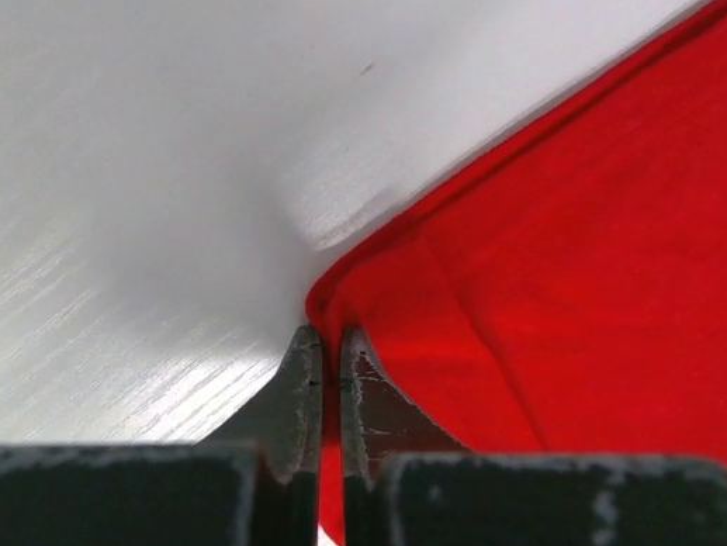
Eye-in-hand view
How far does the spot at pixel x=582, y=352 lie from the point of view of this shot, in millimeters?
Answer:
179
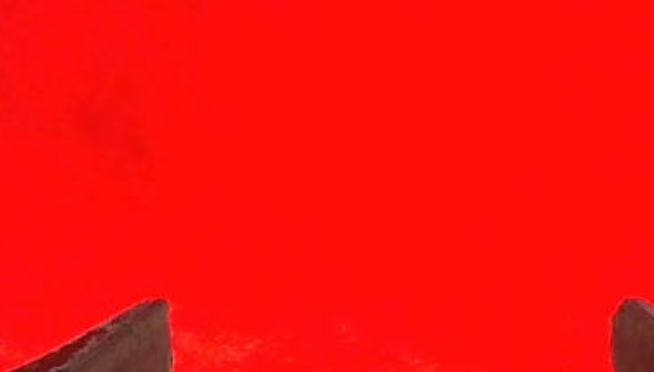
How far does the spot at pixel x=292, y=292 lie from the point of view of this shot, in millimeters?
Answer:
170
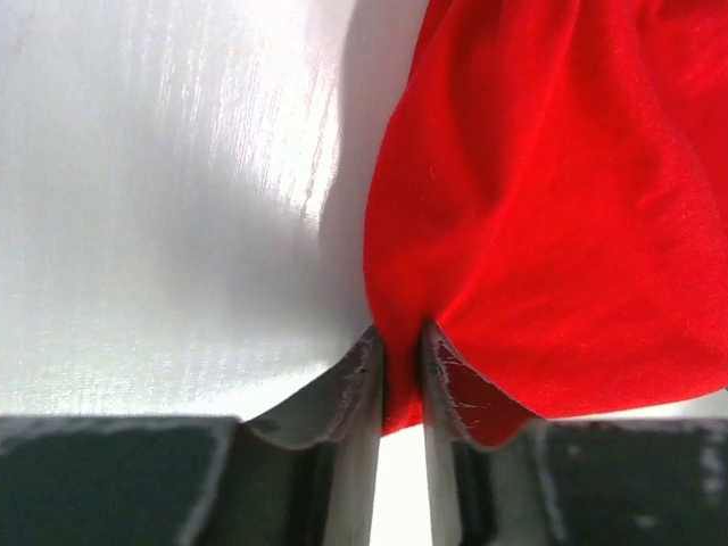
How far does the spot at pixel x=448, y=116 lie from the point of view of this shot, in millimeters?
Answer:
126
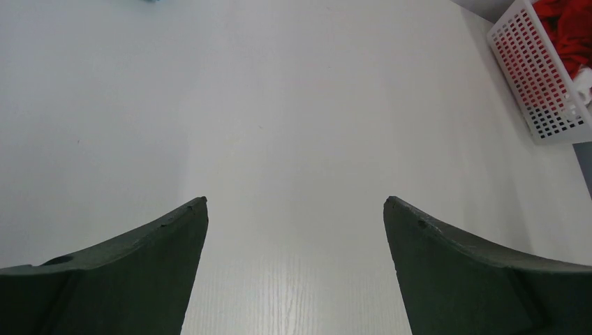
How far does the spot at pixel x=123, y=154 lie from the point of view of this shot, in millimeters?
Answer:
276
